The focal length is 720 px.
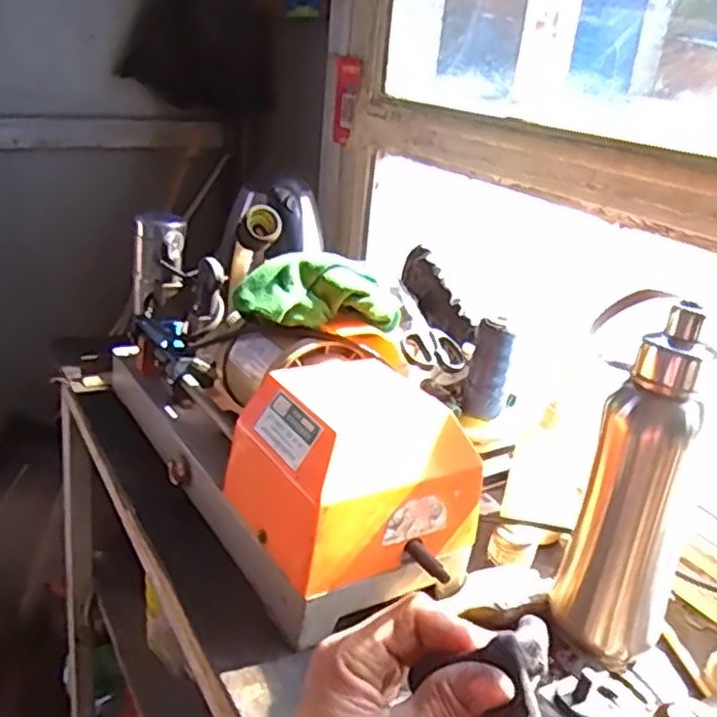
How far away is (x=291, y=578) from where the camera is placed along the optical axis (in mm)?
499

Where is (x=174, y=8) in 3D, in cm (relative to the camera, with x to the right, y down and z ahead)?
(-28.1, -53.5, 110.0)

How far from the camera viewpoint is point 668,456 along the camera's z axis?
1.605ft

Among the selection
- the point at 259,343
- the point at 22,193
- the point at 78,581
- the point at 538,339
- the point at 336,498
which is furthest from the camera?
the point at 22,193

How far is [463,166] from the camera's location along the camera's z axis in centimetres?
76.4

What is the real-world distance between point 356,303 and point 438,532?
192mm

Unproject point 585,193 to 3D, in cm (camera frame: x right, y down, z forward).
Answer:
(20.1, -14.6, 63.8)

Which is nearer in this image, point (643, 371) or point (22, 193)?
point (643, 371)

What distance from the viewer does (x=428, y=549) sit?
0.54 m

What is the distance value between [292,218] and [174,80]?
483 mm

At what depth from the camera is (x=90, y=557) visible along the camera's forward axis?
0.98 meters

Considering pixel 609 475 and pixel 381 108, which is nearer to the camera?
pixel 609 475

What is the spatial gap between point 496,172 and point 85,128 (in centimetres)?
71.8

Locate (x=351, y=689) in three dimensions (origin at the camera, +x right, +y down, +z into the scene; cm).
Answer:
(-0.3, 14.4, 31.4)

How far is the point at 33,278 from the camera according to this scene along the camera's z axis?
3.887 ft

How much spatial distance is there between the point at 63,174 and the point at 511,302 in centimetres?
76.0

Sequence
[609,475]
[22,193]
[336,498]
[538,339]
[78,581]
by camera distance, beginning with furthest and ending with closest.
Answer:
[22,193] > [78,581] > [538,339] > [609,475] > [336,498]

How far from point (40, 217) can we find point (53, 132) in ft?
0.45

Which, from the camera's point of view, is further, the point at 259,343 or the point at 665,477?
the point at 259,343

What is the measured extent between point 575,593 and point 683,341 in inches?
8.23

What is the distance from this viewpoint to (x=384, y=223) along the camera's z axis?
0.90 m

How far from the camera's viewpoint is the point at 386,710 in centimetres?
31.0

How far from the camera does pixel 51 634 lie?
1.19 meters
